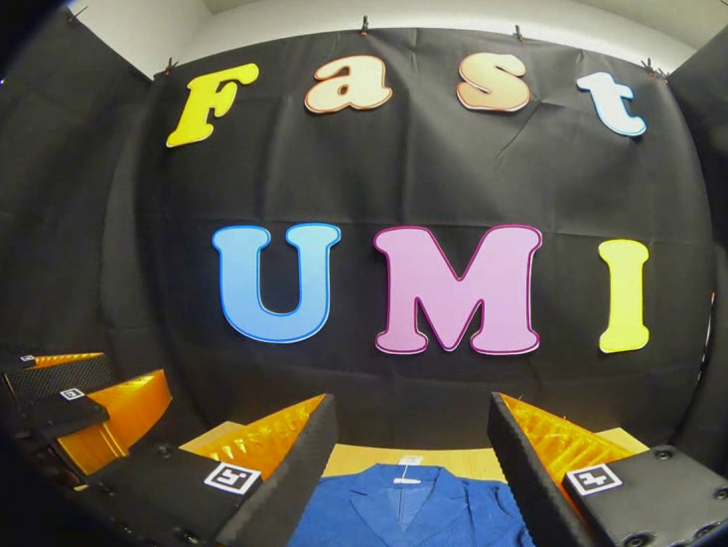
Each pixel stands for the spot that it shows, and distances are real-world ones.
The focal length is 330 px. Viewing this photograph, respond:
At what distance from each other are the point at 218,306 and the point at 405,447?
597 millimetres

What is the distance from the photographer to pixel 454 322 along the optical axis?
2.119 ft

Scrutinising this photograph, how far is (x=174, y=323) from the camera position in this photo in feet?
2.427

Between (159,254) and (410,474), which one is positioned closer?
(410,474)

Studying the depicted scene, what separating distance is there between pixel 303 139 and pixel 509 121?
1.675 feet

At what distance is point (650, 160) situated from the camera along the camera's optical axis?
55.9 cm

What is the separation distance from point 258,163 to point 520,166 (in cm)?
63.3

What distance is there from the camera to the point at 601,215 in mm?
595

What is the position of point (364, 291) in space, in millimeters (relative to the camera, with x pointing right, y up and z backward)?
(2, -45, -681)

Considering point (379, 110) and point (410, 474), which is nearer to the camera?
point (410, 474)

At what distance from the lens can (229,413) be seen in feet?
2.429

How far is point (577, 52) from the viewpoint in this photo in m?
0.594

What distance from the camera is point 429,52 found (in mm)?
669

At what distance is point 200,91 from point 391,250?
32.99 inches

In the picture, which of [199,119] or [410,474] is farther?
[199,119]

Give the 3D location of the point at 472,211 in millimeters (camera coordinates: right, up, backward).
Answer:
(232, 153, -647)

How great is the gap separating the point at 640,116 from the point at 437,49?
0.656 metres

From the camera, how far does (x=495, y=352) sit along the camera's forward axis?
63.2cm

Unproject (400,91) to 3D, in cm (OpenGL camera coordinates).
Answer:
(7.6, 51.3, -67.3)

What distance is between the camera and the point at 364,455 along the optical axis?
0.639 m

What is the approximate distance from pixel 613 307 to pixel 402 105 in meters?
0.761
